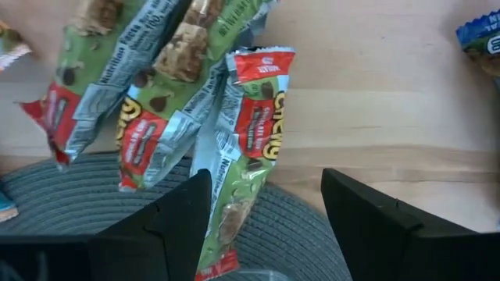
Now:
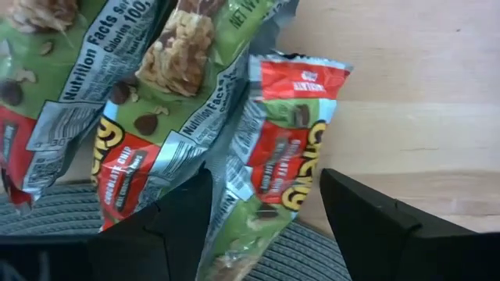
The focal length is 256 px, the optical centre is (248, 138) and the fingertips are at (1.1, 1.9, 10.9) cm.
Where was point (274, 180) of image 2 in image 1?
[255, 140]
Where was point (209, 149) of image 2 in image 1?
[203, 125]
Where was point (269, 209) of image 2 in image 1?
[255, 162]
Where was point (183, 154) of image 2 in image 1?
[183, 128]
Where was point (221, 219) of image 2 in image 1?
[222, 178]
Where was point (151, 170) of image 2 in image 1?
[160, 138]
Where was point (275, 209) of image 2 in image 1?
[259, 161]
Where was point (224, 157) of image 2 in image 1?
[212, 133]
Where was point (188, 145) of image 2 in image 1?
[188, 121]
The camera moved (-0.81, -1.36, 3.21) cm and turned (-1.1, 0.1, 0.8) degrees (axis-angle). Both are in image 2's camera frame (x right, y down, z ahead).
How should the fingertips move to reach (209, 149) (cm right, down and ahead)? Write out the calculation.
Match in image 1: (203, 125)
Lens distortion: small
With the camera's turn undone = (203, 125) rotated by (1.1, -0.1, -0.8) degrees = (202, 121)
Shift in y = 121 - 149 = -28 px
Pixels from centre = 121 - 138 = -17 px
Depth = (focal length * move down - pixels from centre * move ahead) / shift = (256 * (-1.36) - (-17) * 3.21) / (-28) = (-348.16 - (-54.57)) / (-28) = -293.59 / (-28) = 10.5 cm
Right of the camera = (x - centre x) * depth / focal length = (209 - 248) * 10.5 / 256 = -1.6 cm
Down from the camera = (y - centre y) * depth / focal length = (149 - 138) * 10.5 / 256 = 0.5 cm
From the fingertips = (right, down, depth) - fingertips = (-1.6, 0.5, 10.5) - (1.1, 1.9, 10.9) = (-2.7, -1.4, -0.4) cm
Would the fingertips close on that exact spot? maybe
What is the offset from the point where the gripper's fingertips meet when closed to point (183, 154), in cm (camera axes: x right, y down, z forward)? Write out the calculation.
Match in image 1: (183, 128)
Lens distortion: small
With the camera's turn undone = (183, 128) rotated by (1.1, -0.1, -0.8) degrees = (182, 124)
Shift in y = 124 - 154 = -30 px
Pixels from centre = 124 - 138 = -14 px
Depth = (focal length * move down - pixels from centre * move ahead) / shift = (256 * (-1.36) - (-14) * 3.21) / (-30) = (-348.16 - (-44.94)) / (-30) = -303.22 / (-30) = 10.1 cm
Right of the camera = (x - centre x) * depth / focal length = (183 - 248) * 10.1 / 256 = -2.6 cm
Down from the camera = (y - centre y) * depth / focal length = (154 - 138) * 10.1 / 256 = 0.6 cm
From the fingertips = (right, down, depth) - fingertips = (-2.6, 0.6, 10.1) - (1.1, 1.9, 10.9) = (-3.7, -1.3, -0.8) cm
Would the fingertips close on that exact spot? maybe
